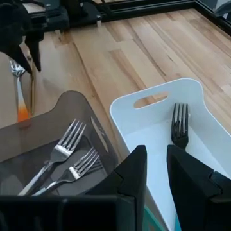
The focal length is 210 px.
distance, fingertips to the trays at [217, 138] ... 21.1cm
